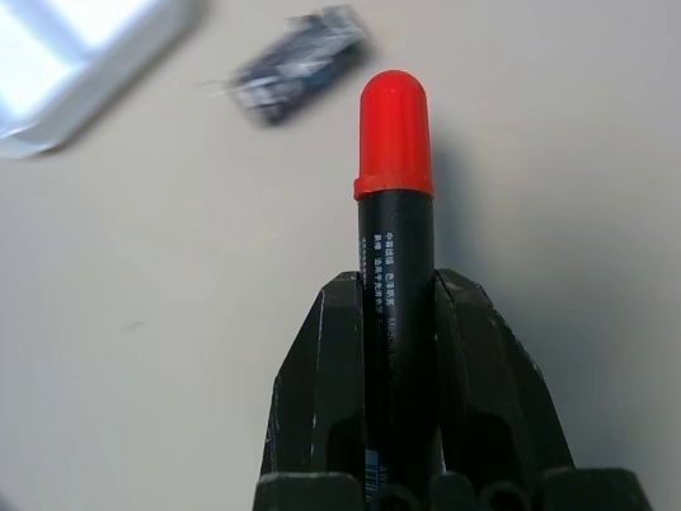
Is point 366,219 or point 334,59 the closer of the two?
point 366,219

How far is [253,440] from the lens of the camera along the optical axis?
16.4cm

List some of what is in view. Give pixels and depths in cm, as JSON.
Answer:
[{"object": "red marker", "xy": [395, 145], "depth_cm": 11.0}]

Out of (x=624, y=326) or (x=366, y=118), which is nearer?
(x=366, y=118)

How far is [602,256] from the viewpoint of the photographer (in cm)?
16.3

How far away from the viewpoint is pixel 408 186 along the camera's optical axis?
10.8cm

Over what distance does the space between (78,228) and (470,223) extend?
13.4cm

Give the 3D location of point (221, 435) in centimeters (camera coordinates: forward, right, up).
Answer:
(16.5, -3.9, -5.9)

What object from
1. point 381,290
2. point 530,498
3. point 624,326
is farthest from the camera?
point 624,326

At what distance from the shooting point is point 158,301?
0.559 ft

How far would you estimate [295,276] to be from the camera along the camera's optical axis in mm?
168

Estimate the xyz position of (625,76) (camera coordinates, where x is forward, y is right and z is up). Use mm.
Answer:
(167, 98, 61)

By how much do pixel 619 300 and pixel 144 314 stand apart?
158 mm

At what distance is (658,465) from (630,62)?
0.441ft

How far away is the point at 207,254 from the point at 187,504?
8.2 cm

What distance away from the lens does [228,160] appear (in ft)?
0.57

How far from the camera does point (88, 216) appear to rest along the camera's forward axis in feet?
0.57

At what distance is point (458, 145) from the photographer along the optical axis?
0.556ft
